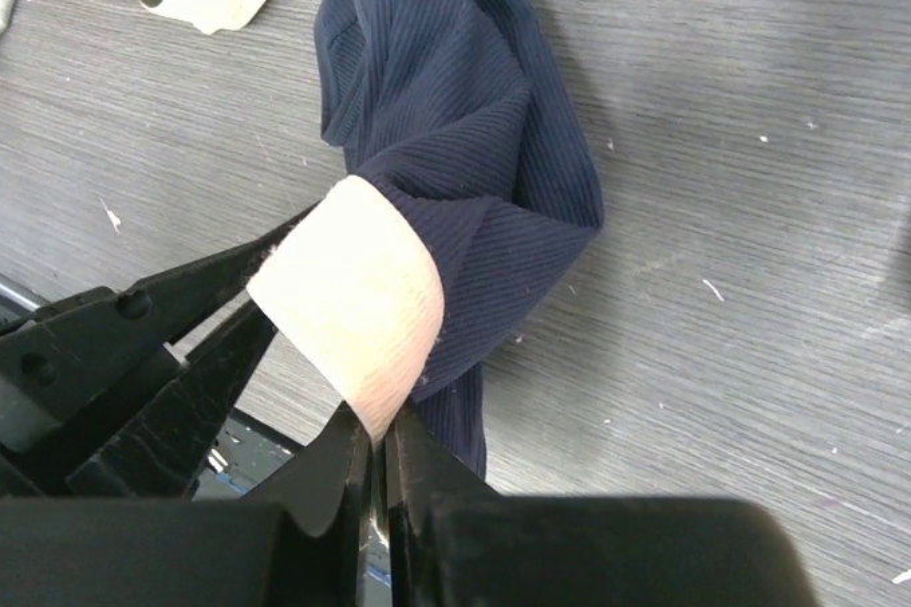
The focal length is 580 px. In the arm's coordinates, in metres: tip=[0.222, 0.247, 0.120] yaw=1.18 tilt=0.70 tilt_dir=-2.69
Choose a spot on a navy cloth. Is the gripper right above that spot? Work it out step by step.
Navy cloth: at (484, 213)
Spot straight below the gripper: (524, 275)
Error right in the image: about 0.013 m, ignoring height (the point only appears left of the landing spot because of the viewpoint)
Error up in the image: about 0.043 m
Image right, in the arm's axes = (cos(yaw), sin(yaw)) = (cos(1.18), sin(1.18)) = (0.381, 0.925)
Image up, in the arm's axes = (-sin(yaw), cos(yaw)) = (-0.925, 0.381)
Move = error right * image right + error up * image up = 0.013 * (0.381, 0.925) + 0.043 * (-0.925, 0.381) = (-0.035, 0.028) m
Target = tip + move = (0.222, 0.247) + (-0.035, 0.028) = (0.187, 0.275) m
Length of the move = sqrt((-0.035)^2 + 0.028^2) = 0.045 m
Lined up (within 0.02 m)? 0.045 >= 0.02, so no
